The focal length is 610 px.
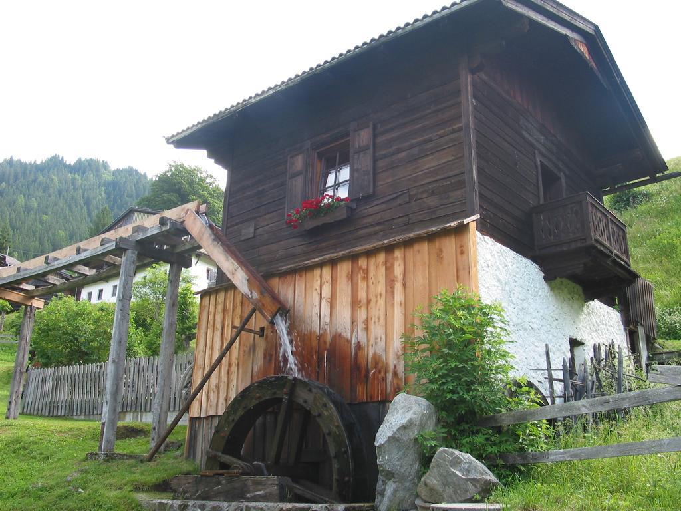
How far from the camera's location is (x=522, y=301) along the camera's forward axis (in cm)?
805

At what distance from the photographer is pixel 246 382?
8938 millimetres

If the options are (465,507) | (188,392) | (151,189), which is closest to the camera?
(465,507)

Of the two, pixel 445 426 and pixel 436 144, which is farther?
pixel 436 144

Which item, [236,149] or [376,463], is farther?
[236,149]

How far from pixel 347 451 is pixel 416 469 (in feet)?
3.95

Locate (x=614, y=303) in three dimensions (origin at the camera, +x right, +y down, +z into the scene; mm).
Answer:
(5193, 915, 11570)

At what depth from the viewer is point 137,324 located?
1104 inches

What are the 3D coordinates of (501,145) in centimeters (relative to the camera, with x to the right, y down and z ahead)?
(237, -161, 895)

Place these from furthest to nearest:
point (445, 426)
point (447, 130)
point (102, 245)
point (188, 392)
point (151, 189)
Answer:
1. point (151, 189)
2. point (188, 392)
3. point (102, 245)
4. point (447, 130)
5. point (445, 426)

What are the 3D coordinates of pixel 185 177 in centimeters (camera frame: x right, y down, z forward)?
(-1240, -627, 4891)

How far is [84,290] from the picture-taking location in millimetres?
42781

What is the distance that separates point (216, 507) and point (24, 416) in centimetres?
1238

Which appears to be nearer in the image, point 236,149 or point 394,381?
point 394,381

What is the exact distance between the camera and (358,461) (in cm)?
646

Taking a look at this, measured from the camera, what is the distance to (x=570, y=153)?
37.1ft

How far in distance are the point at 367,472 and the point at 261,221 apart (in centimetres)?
533

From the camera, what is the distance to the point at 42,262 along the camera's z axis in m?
11.5

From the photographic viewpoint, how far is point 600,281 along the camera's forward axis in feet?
32.1

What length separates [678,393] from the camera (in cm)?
436

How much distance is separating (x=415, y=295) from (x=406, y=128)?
3.03 metres

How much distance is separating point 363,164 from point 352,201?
62cm

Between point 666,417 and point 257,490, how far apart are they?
4.78 meters
